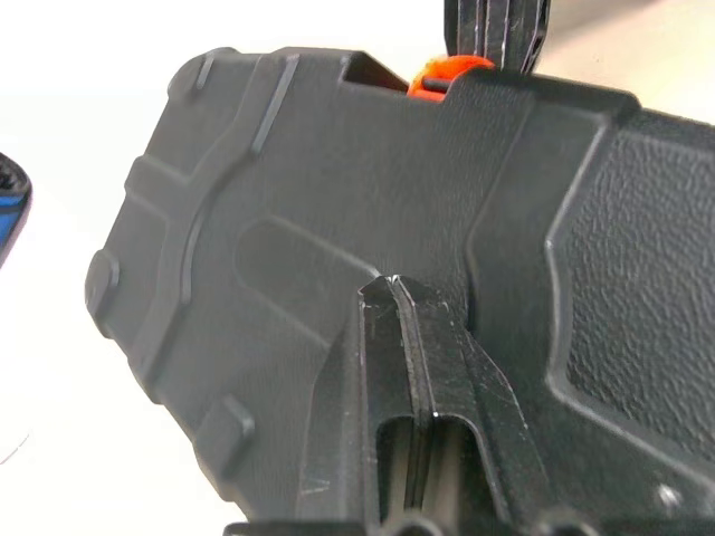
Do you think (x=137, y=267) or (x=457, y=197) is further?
(x=137, y=267)

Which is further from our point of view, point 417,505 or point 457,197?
point 457,197

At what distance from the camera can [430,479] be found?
0.063 meters

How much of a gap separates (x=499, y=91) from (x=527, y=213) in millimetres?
30

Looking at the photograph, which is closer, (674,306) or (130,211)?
(674,306)

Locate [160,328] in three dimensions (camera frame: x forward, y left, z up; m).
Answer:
(0.156, 0.070, -0.021)

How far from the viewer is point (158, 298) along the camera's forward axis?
162mm

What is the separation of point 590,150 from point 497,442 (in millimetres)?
63

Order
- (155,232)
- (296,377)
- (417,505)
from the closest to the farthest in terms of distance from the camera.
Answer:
(417,505) < (296,377) < (155,232)

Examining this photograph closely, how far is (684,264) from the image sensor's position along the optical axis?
7.8 centimetres

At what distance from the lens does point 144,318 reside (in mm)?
167

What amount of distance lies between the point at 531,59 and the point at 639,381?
91mm

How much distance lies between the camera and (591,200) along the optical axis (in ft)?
0.286

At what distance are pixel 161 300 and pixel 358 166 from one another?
91 millimetres

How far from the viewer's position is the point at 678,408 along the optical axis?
0.074 m

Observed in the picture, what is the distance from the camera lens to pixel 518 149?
9.5cm

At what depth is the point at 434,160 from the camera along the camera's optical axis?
106mm

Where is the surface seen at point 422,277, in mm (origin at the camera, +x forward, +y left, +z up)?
(102, -15, -2)

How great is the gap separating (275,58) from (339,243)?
7.6 cm

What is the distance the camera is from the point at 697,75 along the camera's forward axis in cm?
12.8

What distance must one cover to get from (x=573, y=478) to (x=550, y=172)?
0.059 meters

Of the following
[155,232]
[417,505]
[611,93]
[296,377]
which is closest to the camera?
[417,505]

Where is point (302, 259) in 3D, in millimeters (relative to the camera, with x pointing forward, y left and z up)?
(122, 15, 3)
